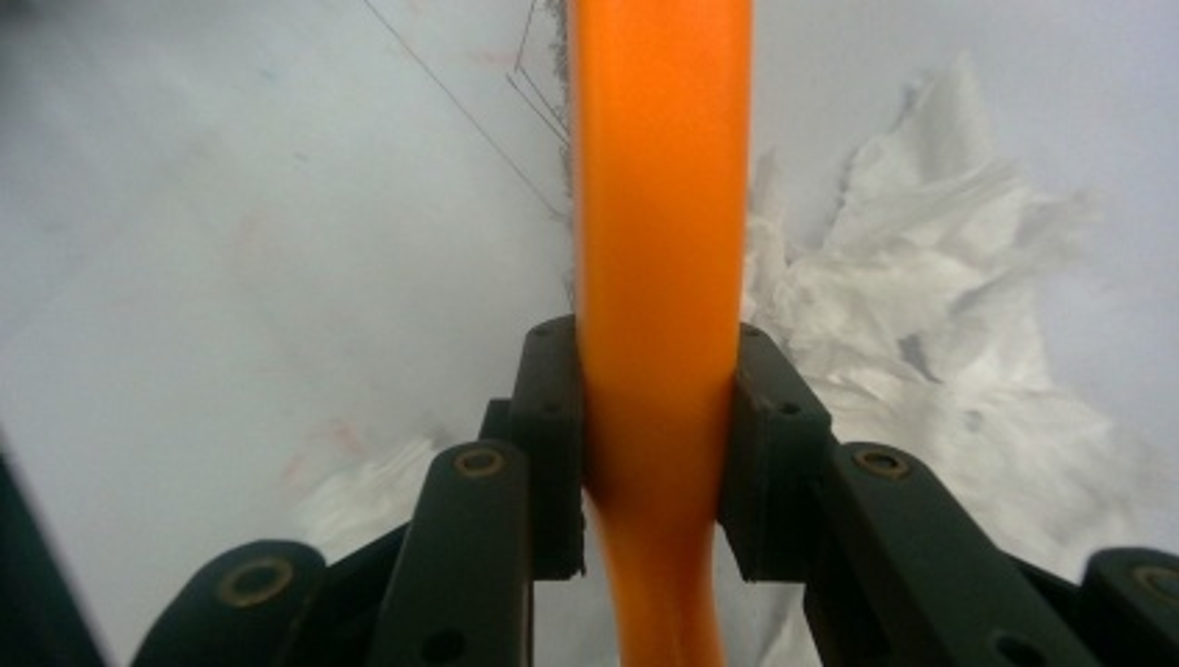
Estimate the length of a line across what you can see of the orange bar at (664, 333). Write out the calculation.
Real size ≈ 2.2 cm
Edges: (579, 333), (735, 333)
Size in the image = 735 - 579 = 156 px
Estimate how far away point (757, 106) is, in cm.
16.5
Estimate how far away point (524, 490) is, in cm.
6.6
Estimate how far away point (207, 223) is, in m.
0.204
